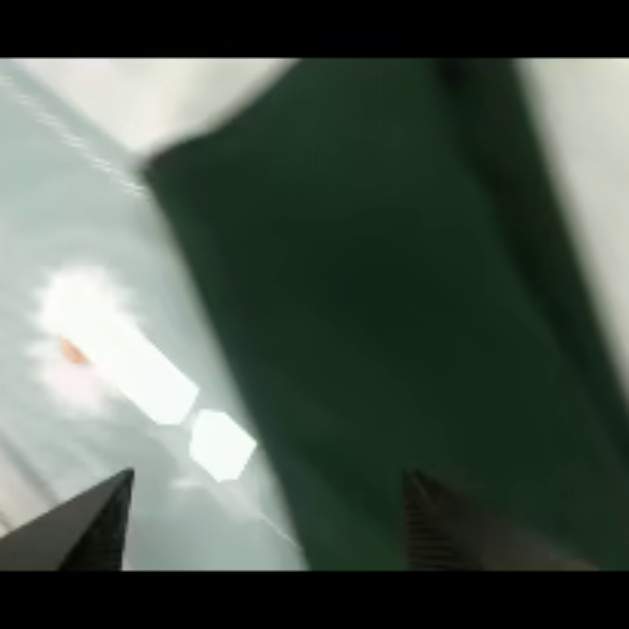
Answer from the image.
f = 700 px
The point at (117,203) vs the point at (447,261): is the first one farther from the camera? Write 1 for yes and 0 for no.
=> 1
